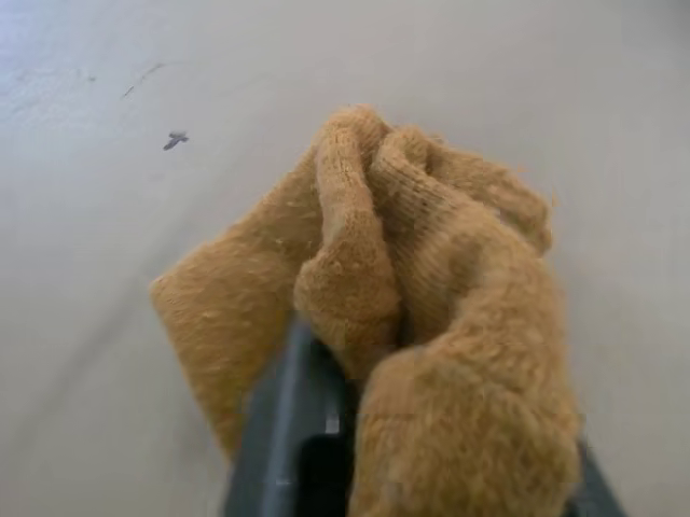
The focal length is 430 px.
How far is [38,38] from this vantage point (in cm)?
15.6

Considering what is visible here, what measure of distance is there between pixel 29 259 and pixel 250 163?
0.07 meters

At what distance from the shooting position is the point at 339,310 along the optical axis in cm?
6.8

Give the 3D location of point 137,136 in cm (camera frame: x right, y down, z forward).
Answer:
(-6.1, -3.8, 12.9)

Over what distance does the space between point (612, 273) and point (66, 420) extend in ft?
0.42

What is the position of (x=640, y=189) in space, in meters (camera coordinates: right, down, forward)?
(0.075, -0.017, 0.105)

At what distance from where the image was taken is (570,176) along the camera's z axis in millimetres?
108

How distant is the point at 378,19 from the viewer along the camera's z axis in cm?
14.0

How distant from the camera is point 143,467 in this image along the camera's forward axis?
8.9 cm

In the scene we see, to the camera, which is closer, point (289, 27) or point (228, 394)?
point (228, 394)

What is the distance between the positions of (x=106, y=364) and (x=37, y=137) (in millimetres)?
83

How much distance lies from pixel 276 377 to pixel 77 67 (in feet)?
0.47

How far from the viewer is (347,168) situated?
82 mm

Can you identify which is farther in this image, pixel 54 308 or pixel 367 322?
pixel 54 308

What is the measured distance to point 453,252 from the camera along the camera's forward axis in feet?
0.22

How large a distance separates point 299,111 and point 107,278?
0.07 m

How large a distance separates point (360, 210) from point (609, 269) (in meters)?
0.06

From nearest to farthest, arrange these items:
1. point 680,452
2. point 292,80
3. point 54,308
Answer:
1. point 680,452
2. point 54,308
3. point 292,80

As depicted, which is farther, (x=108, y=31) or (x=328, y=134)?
(x=108, y=31)

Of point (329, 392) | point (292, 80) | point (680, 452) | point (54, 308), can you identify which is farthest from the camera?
point (292, 80)

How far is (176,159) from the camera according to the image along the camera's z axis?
124mm

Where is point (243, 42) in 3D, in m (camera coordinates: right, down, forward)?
(-0.032, -0.073, 0.143)

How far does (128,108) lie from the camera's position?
0.443 feet
